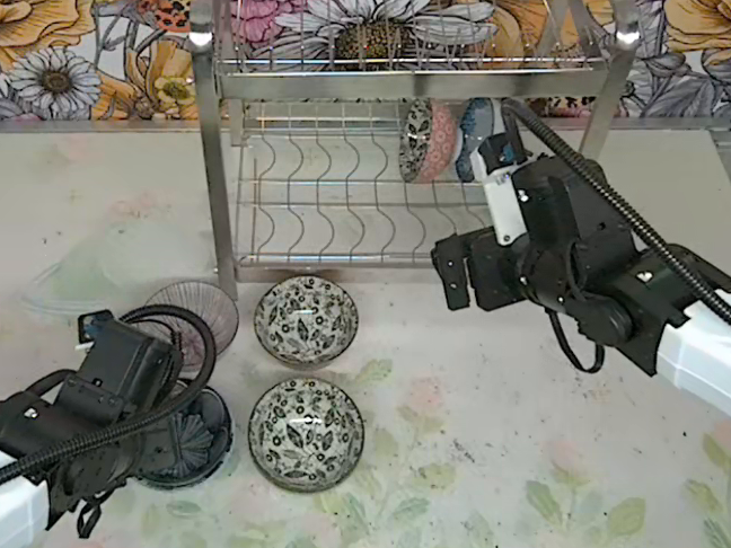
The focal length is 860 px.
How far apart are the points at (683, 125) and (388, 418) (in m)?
0.676
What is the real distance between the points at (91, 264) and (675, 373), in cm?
72.7
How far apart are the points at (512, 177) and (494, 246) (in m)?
0.102
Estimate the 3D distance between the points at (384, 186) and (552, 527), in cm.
45.4
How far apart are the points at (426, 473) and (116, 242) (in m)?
0.486
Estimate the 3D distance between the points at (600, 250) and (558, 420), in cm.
39.3
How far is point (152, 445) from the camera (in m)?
0.748
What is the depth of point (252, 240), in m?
1.074
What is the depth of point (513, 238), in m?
0.736
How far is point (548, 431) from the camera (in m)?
0.945
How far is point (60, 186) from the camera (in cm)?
116.8
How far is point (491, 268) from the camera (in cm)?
74.3
